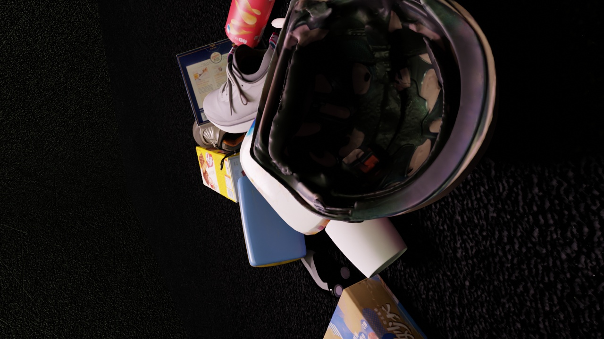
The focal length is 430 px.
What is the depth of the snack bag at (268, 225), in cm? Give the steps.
Opposite edges: (245, 176), (261, 266)
Real size across the view ≈ 17.3 cm
Size in pixels = sqrt((261 - 245)^2 + (266 - 176)^2) = 91 px
Depth = focal length * real size / size in pixels = 430 * 17.3 / 91 = 81.7 cm
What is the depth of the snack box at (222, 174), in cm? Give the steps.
Opposite edges: (236, 152), (236, 202)
Real size across the view ≈ 12.4 cm
Size in pixels = 202 - 152 = 50 px
Depth = focal length * real size / size in pixels = 430 * 12.4 / 50 = 106.6 cm
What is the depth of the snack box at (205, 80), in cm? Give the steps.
Opposite edges: (188, 51), (209, 122)
Real size across the view ≈ 14.0 cm
Size in pixels = sqrt((209 - 188)^2 + (122 - 51)^2) = 74 px
Depth = focal length * real size / size in pixels = 430 * 14.0 / 74 = 81.4 cm
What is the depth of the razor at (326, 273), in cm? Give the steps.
Opposite edges: (300, 258), (348, 286)
Real size across the view ≈ 9.8 cm
Size in pixels = sqrt((348 - 300)^2 + (286 - 258)^2) = 56 px
Depth = focal length * real size / size in pixels = 430 * 9.8 / 56 = 75.2 cm
